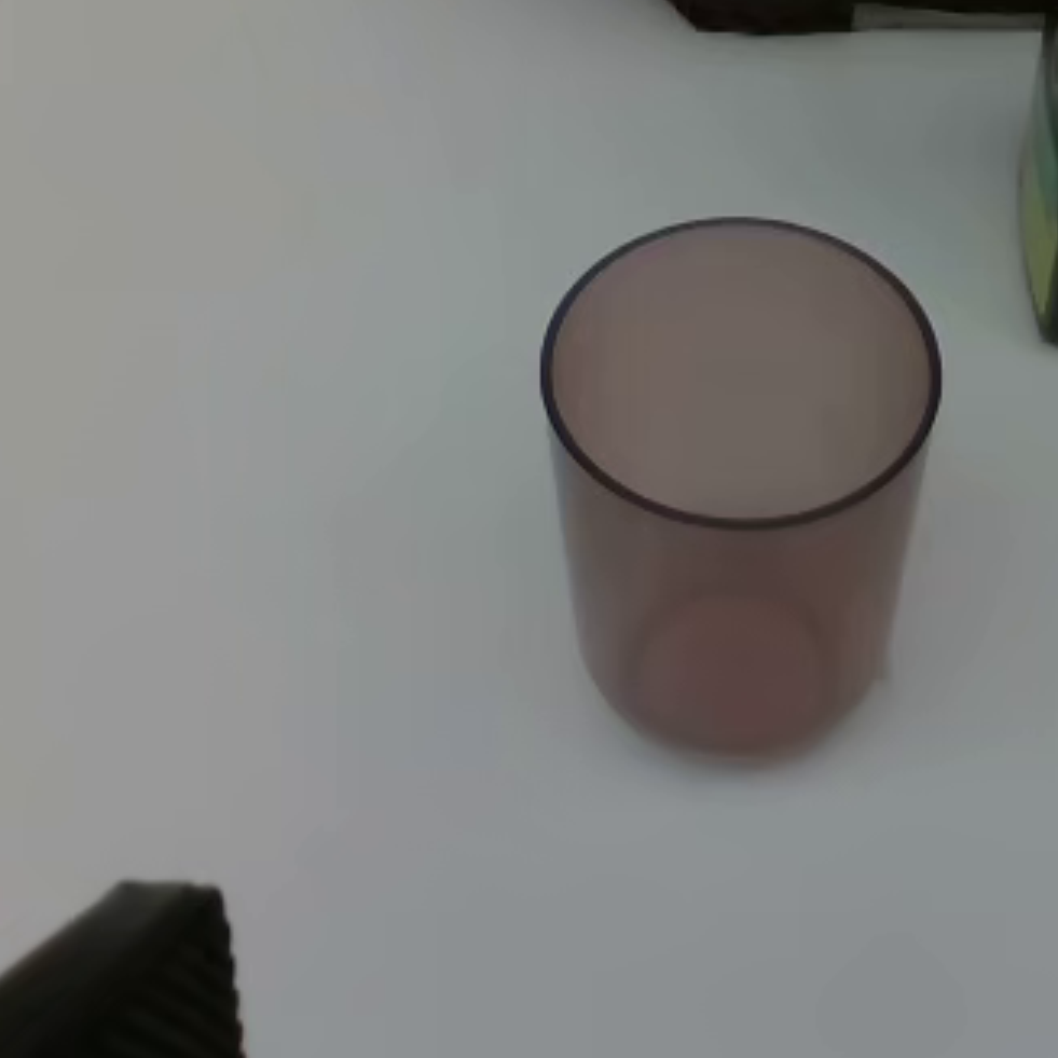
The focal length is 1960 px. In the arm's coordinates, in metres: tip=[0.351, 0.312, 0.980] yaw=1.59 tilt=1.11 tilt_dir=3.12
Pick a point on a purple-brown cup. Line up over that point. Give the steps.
Purple-brown cup: pixel (739, 483)
Going straight down, the gripper lands: below the image
Error right in the image ≈ -0.001 m
Error up in the image ≈ 0.208 m
Image right, in the arm's axes = (cos(yaw), sin(yaw)) = (cos(1.59), sin(1.59)) = (-0.019, 1.000)
Image up, in the arm's axes = (-sin(yaw), cos(yaw)) = (-1.000, -0.019)
Move = error right * image right + error up * image up = -0.001 * (-0.019, 1.000) + 0.208 * (-1.000, -0.019) = (-0.208, -0.005) m
Target = tip + move = (0.351, 0.312) + (-0.208, -0.005) = (0.143, 0.307) m
Distance to move = sqrt((-0.208)^2 + (-0.005)^2) = 0.208 m
Lined up before moving (within 0.02 m)? 0.208 >= 0.02, so no
